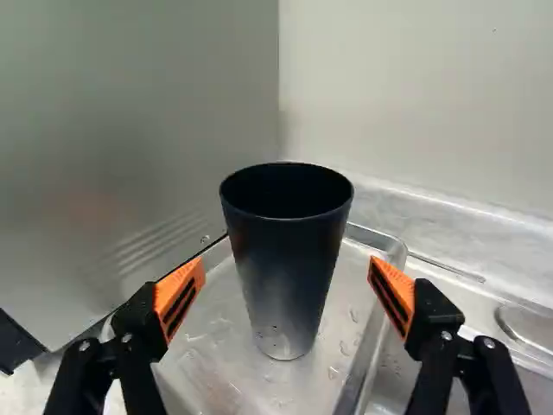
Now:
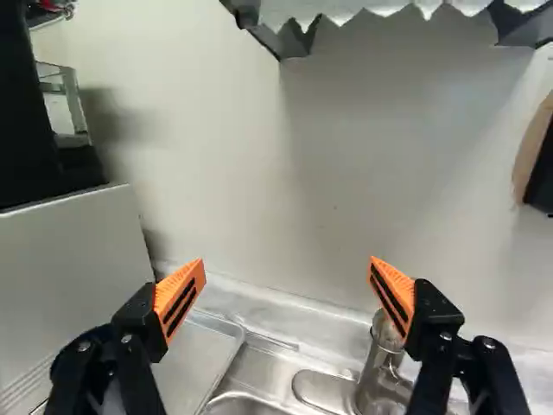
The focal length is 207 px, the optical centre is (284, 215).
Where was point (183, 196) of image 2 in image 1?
[339, 37]
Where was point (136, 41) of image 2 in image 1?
out of view
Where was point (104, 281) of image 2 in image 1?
[242, 138]
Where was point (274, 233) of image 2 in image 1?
[506, 87]
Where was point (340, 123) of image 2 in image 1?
out of view
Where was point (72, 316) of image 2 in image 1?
[209, 168]
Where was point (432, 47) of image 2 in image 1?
out of view
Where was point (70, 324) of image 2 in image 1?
[206, 180]
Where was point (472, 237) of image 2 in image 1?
out of view
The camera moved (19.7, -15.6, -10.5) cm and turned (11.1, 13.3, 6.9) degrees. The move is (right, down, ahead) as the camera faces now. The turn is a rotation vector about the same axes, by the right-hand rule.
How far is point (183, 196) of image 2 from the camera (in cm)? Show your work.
In image 1: (339, 37)
Lens distortion: small
Without the rotation = (339, 37) rotated by (-11.1, -13.3, -6.9) degrees = (270, 98)
Disparity in y = 98 - 196 = -98 px
Pixels from centre = 98 - 215 = -117 px
Depth = (focal length × move down - pixels from centre × move ahead) / disparity = (207 × (-15.6) - (-117) × (-10.5)) / (-98) = (-3229.2 - 1228.5) / (-98) = -4457.7 / (-98) = 45.5 cm
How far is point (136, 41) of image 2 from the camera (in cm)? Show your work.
In image 1: out of view, so can't triangulate
Depth by eye ≈ 36.5 cm
